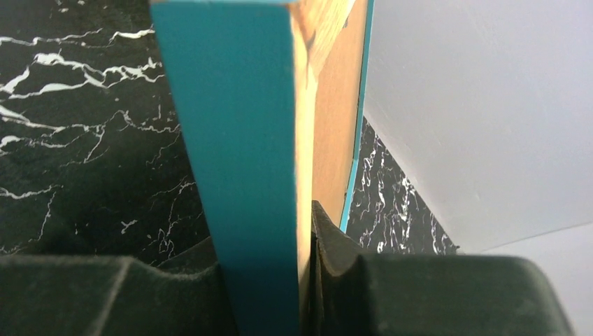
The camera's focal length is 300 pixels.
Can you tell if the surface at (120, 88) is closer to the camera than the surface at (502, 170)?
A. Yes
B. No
A
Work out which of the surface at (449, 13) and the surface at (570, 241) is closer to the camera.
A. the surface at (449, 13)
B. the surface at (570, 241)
A
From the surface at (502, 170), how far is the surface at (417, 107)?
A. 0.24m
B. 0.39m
A
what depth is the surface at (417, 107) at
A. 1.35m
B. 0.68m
B
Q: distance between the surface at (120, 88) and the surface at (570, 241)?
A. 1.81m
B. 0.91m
B
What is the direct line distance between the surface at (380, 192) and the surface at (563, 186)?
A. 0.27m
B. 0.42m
B
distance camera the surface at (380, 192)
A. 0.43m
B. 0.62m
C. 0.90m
B
